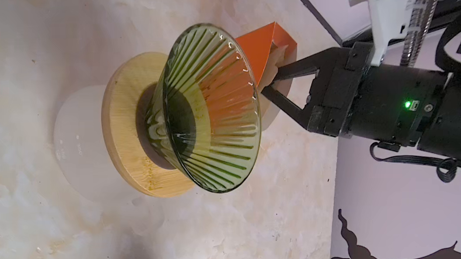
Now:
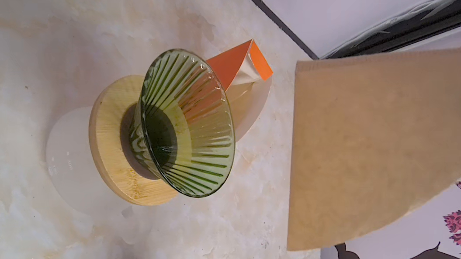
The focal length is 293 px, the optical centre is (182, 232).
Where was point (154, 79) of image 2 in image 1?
[177, 58]
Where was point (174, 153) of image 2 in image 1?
[192, 140]
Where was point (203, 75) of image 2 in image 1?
[231, 55]
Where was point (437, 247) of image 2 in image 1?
[453, 247]
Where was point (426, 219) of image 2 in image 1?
[445, 215]
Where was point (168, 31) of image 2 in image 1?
[186, 4]
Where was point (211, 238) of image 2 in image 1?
[222, 229]
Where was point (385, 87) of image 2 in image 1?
moved
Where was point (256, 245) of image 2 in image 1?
[267, 237]
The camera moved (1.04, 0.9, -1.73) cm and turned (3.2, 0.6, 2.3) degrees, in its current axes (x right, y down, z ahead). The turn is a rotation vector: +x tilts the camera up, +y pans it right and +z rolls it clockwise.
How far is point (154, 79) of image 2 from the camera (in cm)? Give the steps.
In image 1: (177, 58)
Lens distortion: small, but non-square pixels can throw off triangulation
Depth by eye: about 19.4 cm
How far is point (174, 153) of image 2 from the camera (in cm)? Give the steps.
In image 1: (192, 140)
Lens distortion: small, but non-square pixels can throw off triangulation
Depth by eye: about 26.1 cm
